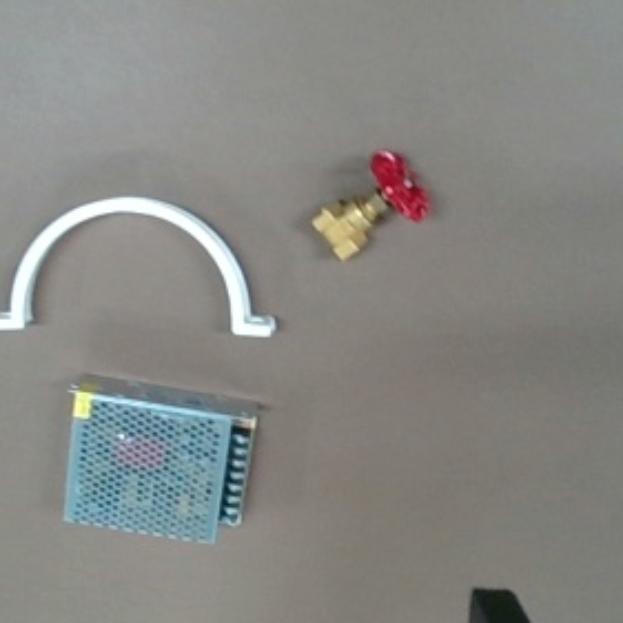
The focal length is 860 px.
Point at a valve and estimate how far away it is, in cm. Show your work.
Location: (342, 222)
Edges: (326, 243), (413, 175)
Apparent size = √((413 − 326)² + (243 − 175)²) = 110 px
True size ≈ 7.2 cm
Distance = focal length × true size / apparent size = 860 × 7.2 / 110 = 56.3 cm
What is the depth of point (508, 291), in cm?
59.7
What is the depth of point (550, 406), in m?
0.615
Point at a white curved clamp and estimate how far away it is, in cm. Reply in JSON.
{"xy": [249, 324], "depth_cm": 58.9}
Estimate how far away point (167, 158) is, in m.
0.588
